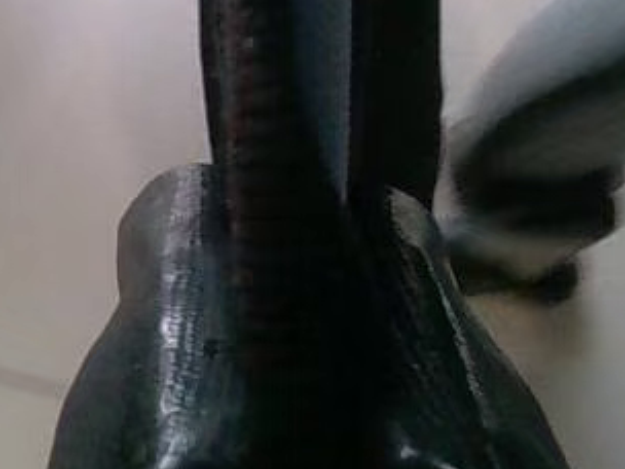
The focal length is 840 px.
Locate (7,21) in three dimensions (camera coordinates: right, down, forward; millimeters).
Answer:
(-322, -223, 850)

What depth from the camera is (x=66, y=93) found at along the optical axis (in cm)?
84.3

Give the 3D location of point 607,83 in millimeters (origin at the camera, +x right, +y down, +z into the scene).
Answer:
(117, -61, 353)

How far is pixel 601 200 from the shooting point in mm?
491

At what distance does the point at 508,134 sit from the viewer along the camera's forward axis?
424 mm

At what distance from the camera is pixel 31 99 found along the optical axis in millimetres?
838

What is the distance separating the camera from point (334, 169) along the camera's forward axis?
2.63 inches

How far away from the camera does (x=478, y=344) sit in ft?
0.23

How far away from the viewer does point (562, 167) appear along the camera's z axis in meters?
0.43

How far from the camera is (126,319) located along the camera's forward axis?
0.228 feet

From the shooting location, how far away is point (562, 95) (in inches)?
14.82
